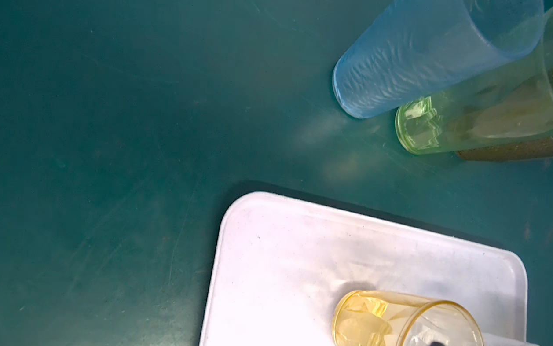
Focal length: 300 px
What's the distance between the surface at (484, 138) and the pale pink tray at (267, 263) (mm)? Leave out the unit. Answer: 208
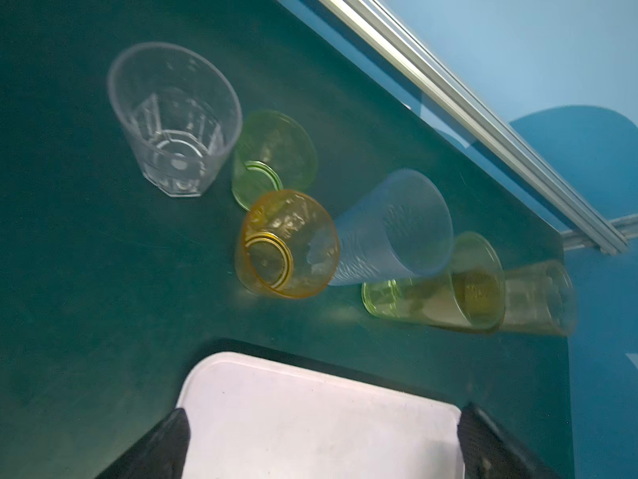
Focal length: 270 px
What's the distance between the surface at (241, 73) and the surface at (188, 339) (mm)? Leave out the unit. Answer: 284
